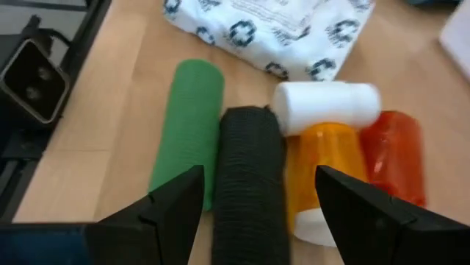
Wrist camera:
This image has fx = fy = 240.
If I want a cropped picture showing the white cylinder at <311, 103> without the green roll at <188, 148>, should I cut from the left or right side?
(A) left (B) right
(A) left
If the image is split into two equal columns numbered 0 and 1 from the left, which holds the white cylinder at <311, 103>, column 0 or column 1?
(A) column 1 (B) column 0
(A) column 1
